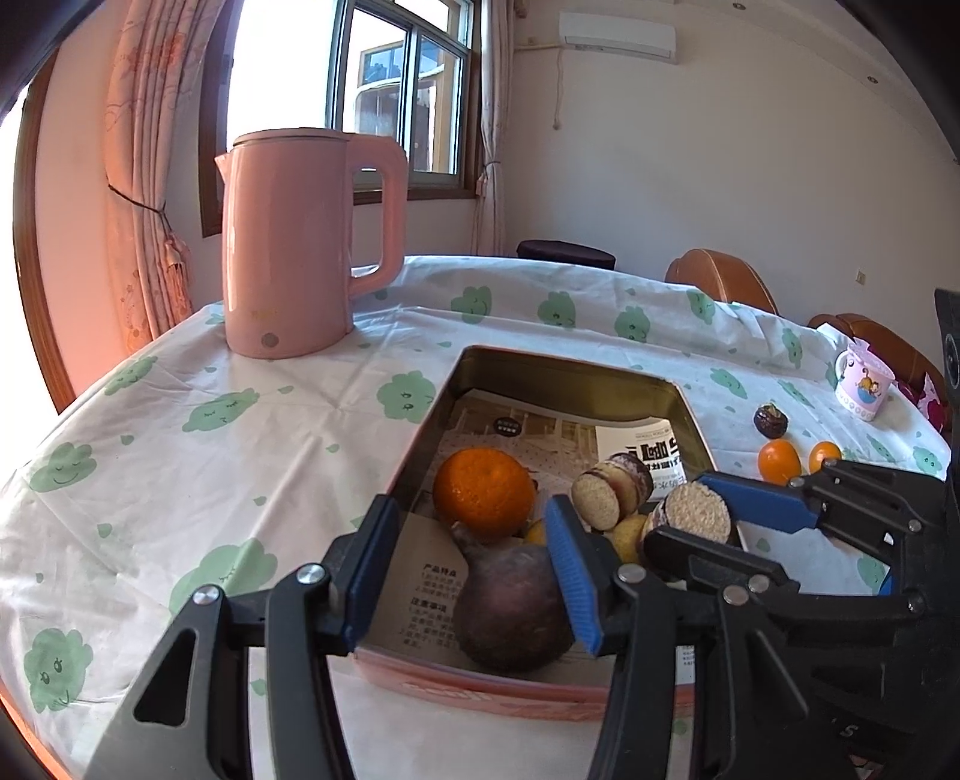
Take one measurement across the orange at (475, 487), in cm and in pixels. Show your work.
Real size: about 4.5 cm
Edges: (439, 468), (528, 516)
Size in the image = sqrt((528 - 439)^2 + (516 - 468)^2) = 101 px
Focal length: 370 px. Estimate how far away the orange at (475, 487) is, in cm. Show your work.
Distance from the camera = focal length * real size / size in the image = 370 * 4.5 / 101 = 16.5 cm
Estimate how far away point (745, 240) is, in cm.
176.1
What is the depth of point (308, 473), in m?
0.194
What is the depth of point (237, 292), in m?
0.277
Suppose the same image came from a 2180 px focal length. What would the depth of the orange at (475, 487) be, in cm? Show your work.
Distance from the camera = focal length * real size / size in the image = 2180 * 4.5 / 101 = 97.1 cm
